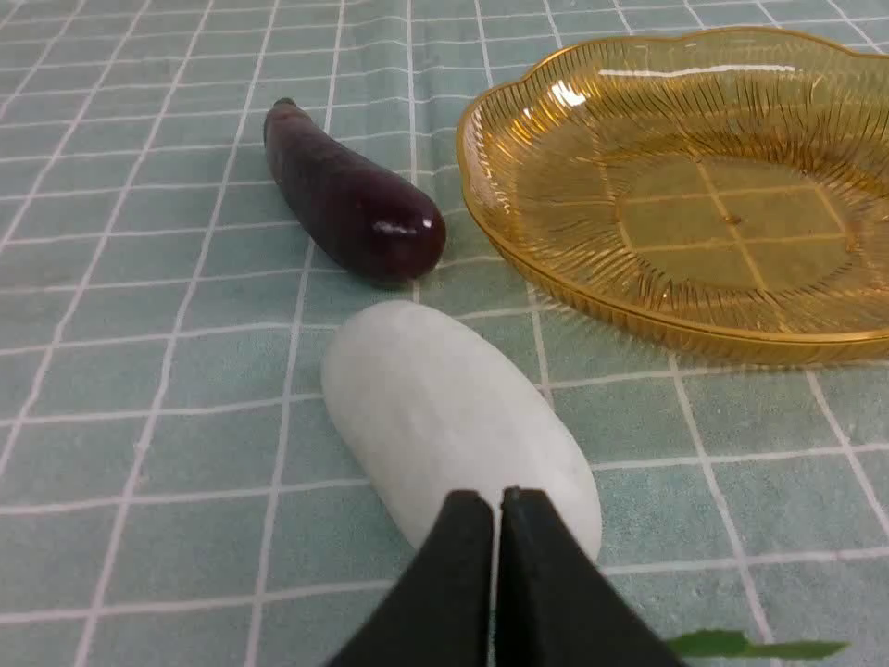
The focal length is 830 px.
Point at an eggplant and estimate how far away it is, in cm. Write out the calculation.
Position in the image: (350, 195)
Endpoints: (315, 241), (370, 161)
Size in the image = √((370 − 315)² + (241 − 161)²) = 97 px
True size ≈ 4.0 cm
Distance from the camera = focal length × true size / size in the image = 830 × 4.0 / 97 = 34.2 cm
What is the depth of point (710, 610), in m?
0.237
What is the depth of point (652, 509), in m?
0.263
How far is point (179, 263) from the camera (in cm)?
37.0
